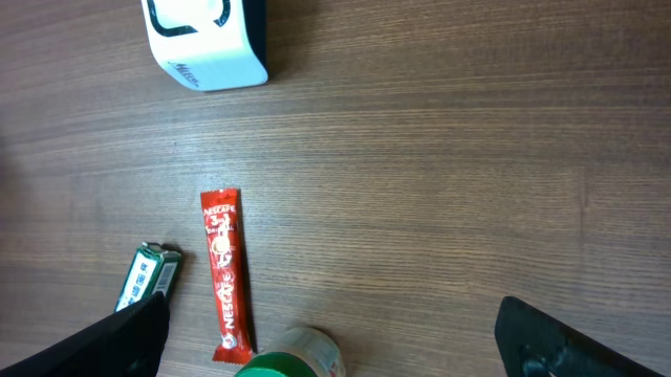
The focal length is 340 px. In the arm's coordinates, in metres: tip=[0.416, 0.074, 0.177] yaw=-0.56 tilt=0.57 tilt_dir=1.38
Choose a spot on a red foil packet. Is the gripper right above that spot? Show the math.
Red foil packet: at (234, 352)
Going straight down, the gripper lands at: (385, 253)
Gap right in the image ≈ -0.131 m
Gap up in the image ≈ -0.088 m
Image right, in the arm's axes = (cos(yaw), sin(yaw)) = (cos(-0.56), sin(-0.56)) = (0.847, -0.531)
Image up, in the arm's axes = (-sin(yaw), cos(yaw)) = (0.531, 0.847)
Move = gap right · image right + gap up · image up = -0.131 · (0.847, -0.531) + (-0.088) · (0.531, 0.847) = (-0.158, -0.005) m
Target = tip + move = (0.416, 0.074) + (-0.158, -0.005) = (0.258, 0.069) m
Distance to move = √((-0.158)² + (-0.005)²) = 0.158 m
Lined up (within 0.02 m)? 0.158 ≥ 0.02, so no
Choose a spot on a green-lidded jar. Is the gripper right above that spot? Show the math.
Green-lidded jar: at (301, 355)
Going straight down, the gripper lands at: (385, 253)
Gap right in the image ≈ -0.053 m
Gap up in the image ≈ -0.065 m
Image right, in the arm's axes = (cos(yaw), sin(yaw)) = (cos(-0.56), sin(-0.56)) = (0.847, -0.531)
Image up, in the arm's axes = (-sin(yaw), cos(yaw)) = (0.531, 0.847)
Move = gap right · image right + gap up · image up = -0.053 · (0.847, -0.531) + (-0.065) · (0.531, 0.847) = (-0.079, -0.027) m
Target = tip + move = (0.416, 0.074) + (-0.079, -0.027) = (0.337, 0.047) m
Distance to move = √((-0.079)² + (-0.027)²) = 0.083 m
Lined up (within 0.02 m)? 0.083 ≥ 0.02, so no
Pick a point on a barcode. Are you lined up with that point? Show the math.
Barcode: at (169, 268)
Going straight down, the gripper lands at: (385, 253)
Gap right in the image ≈ -0.195 m
Gap up in the image ≈ -0.018 m
Image right, in the arm's axes = (cos(yaw), sin(yaw)) = (cos(-0.56), sin(-0.56)) = (0.847, -0.531)
Image up, in the arm's axes = (-sin(yaw), cos(yaw)) = (0.531, 0.847)
Move = gap right · image right + gap up · image up = -0.195 · (0.847, -0.531) + (-0.018) · (0.531, 0.847) = (-0.175, 0.088) m
Target = tip + move = (0.416, 0.074) + (-0.175, 0.088) = (0.241, 0.162) m
Distance to move = √((-0.175)² + 0.088²) = 0.196 m
Lined up (within 0.02 m)? 0.196 ≥ 0.02, so no
